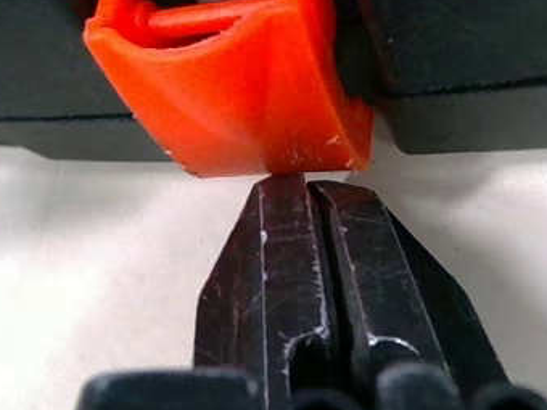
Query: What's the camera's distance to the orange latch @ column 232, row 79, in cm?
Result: 7.6 centimetres.
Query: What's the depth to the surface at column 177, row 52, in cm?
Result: 7.4 centimetres.
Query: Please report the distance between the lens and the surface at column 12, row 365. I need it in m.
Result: 0.124 metres.
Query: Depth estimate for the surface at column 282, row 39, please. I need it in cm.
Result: 7.2 centimetres.
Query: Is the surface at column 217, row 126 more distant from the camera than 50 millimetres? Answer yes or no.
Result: Yes.
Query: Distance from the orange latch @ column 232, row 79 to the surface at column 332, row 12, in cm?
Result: 1.5 centimetres.
